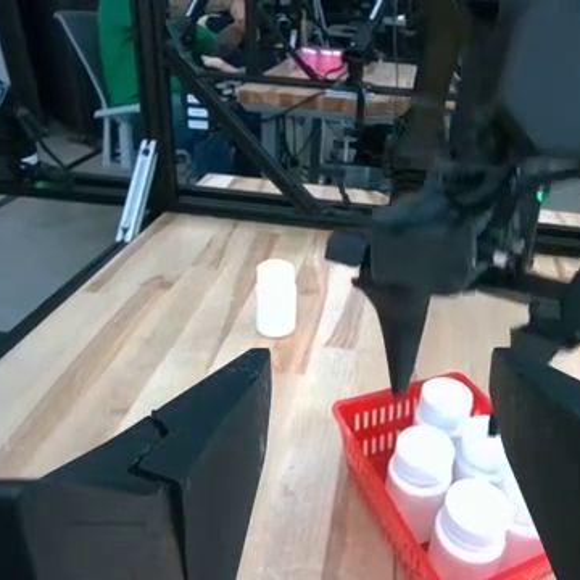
The translation of the pill bottle @ (445,401) that puts it where the red basket @ (372,416) is, in camera coordinates, is 5 centimeters to the left, 2 centimeters down and 3 centimeters forward.
In camera directions, the pill bottle @ (445,401) must be moved to the cap @ (422,453) by 2 centimeters to the left, 2 centimeters down and 4 centimeters back.
